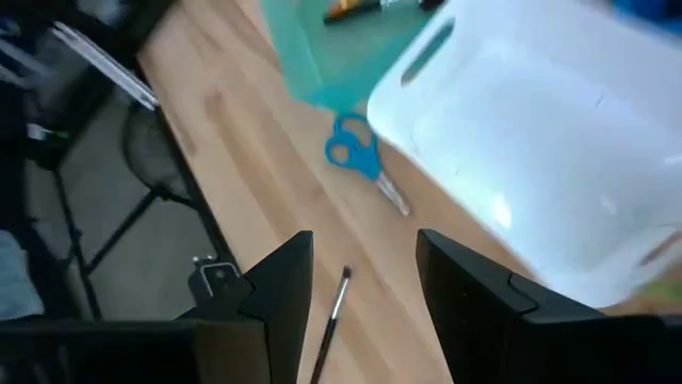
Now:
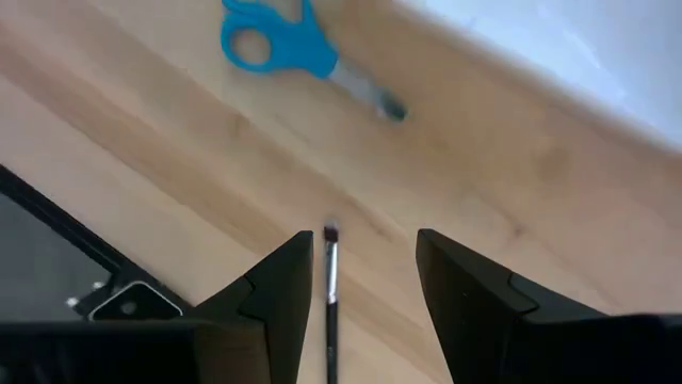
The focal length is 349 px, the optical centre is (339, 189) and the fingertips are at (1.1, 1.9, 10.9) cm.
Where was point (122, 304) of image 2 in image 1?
[217, 271]
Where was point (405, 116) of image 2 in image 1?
[409, 213]
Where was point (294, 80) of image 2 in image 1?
[357, 177]
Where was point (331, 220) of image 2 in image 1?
[349, 263]
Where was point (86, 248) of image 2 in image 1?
[215, 244]
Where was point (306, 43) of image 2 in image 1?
[368, 157]
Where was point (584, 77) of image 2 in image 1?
[512, 229]
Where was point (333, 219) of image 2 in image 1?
[350, 263]
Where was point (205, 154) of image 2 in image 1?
[296, 204]
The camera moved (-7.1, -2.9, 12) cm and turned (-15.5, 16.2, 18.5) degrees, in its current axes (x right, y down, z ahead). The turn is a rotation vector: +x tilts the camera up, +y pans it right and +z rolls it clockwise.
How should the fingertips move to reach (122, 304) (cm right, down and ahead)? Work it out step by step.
Match in image 1: (217, 271)
Lens distortion: small
Without the rotation = (217, 271) rotated by (15.5, -16.2, -18.5) degrees = (123, 235)
Parallax in y = 235 - 304 = -69 px
Pixels from centre = 235 - 189 = 46 px
Depth = (focal length × move down - pixels from centre × move ahead) / parallax = (349 × (-2.9) - 46 × 12) / (-69) = (-1012.1 - 552) / (-69) = -1564.1 / (-69) = 22.7 cm
Right of the camera ≈ -14.4 cm
Down from the camera ≈ 7.5 cm
Offset = (right, down, depth) - fingertips = (-14.4, 7.5, 22.7) - (1.1, 1.9, 10.9) = (-15.5, 5.6, 11.8) cm
Between the fingers? no
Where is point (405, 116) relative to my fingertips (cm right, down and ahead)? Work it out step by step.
Match in image 1: (409, 213)
Lens distortion: small
Without the rotation = (409, 213) rotated by (15.5, -16.2, -18.5) degrees = (299, 111)
Parallax in x = 299 - 405 = -106 px
Pixels from centre = 299 - 339 = -40 px
Depth = (focal length × move right - pixels from centre × move ahead) / parallax = (349 × (-7.1) - (-40) × 12) / (-106) = (-2477.9 - (-480)) / (-106) = -1997.9 / (-106) = 18.8 cm
Right of the camera = (x - centre x) × depth / focal length = (405 - 339) × 18.8 / 349 = 3.6 cm
Down from the camera = (y - centre y) × depth / focal length = (116 - 189) × 18.8 / 349 = -3.9 cm
Offset = (right, down, depth) - fingertips = (3.6, -3.9, 18.8) - (1.1, 1.9, 10.9) = (2.5, -5.8, 7.9) cm
Between the fingers? no
